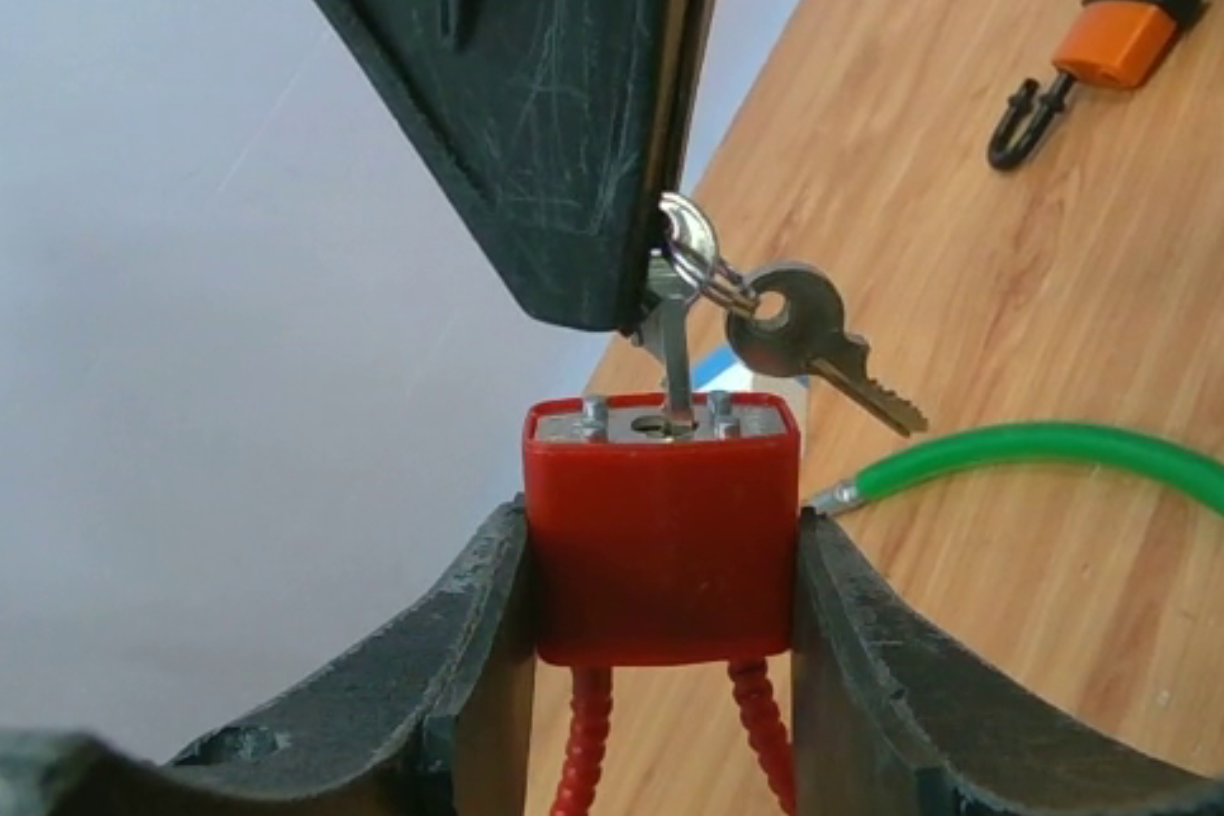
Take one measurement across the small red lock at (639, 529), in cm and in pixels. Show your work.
Actual span ≈ 3.1 cm
Edges: (530, 529), (794, 529)
Span in pixels = 794 - 530 = 264 px
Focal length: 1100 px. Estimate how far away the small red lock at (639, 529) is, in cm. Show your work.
Depth = focal length · actual span / span in pixels = 1100 · 3.1 / 264 = 12.9 cm
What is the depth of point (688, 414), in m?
0.135
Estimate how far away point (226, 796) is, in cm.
4.2
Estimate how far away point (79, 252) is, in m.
0.571
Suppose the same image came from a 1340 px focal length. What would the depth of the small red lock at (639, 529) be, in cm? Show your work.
Depth = focal length · actual span / span in pixels = 1340 · 3.1 / 264 = 15.7 cm
